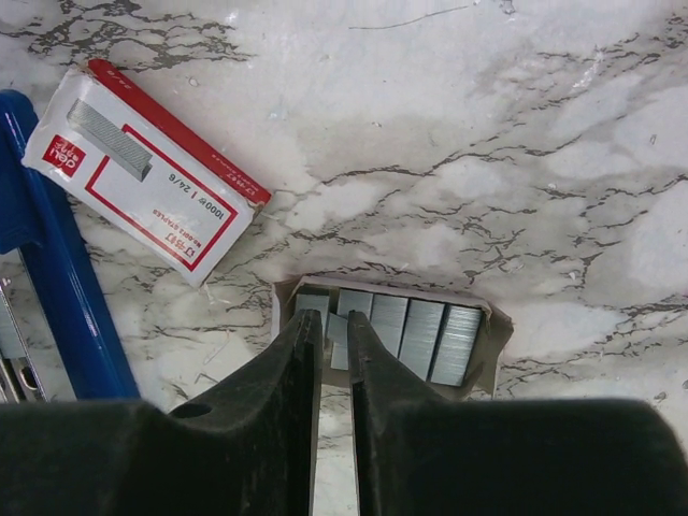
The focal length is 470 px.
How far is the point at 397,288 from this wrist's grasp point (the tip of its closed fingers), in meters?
0.034

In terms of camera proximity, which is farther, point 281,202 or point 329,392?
point 329,392

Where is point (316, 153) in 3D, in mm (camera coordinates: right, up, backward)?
(-9, 35, -157)

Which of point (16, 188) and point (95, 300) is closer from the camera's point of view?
point (16, 188)

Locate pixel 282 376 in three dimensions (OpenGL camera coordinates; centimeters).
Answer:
(-1.2, -2.3, -9.0)

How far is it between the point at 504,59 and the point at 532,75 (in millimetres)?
10

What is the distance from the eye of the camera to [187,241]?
153mm

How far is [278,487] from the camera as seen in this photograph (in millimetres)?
71

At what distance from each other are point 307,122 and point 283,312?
0.071 metres

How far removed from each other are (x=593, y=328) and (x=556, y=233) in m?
0.043

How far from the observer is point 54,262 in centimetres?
16.4

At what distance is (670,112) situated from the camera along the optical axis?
14.6 cm

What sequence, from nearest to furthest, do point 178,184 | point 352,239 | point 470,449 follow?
point 470,449, point 178,184, point 352,239

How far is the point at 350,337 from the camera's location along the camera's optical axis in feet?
0.381

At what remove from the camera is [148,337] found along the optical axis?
0.614ft

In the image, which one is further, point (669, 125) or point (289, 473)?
point (669, 125)

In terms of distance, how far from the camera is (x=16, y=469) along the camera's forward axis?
31 mm

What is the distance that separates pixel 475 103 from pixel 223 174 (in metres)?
0.084

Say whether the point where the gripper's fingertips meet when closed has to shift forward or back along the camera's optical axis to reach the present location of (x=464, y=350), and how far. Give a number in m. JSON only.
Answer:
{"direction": "forward", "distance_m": 0.026}

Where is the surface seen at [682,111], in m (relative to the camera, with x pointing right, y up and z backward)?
(0.108, 0.047, -0.146)

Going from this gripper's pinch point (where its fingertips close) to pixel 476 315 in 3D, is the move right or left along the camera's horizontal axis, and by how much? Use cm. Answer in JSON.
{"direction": "right", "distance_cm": 5.2}

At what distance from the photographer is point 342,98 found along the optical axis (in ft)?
0.491

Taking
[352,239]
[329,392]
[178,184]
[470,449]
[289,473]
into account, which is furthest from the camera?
[329,392]

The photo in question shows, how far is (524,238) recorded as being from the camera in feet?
0.538

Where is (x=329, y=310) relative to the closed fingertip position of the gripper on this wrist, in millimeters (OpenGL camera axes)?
(-2, 0, -23)

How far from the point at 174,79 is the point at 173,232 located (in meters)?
0.049

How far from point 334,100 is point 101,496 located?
137mm
